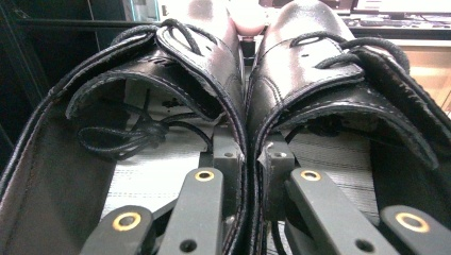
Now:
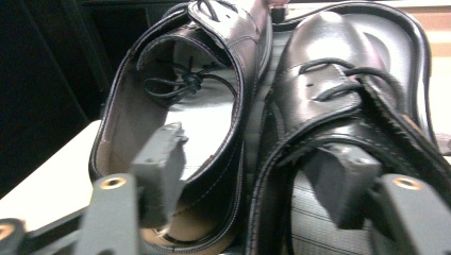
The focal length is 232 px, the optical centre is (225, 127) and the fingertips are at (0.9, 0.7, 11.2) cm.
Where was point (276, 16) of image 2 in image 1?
[246, 49]
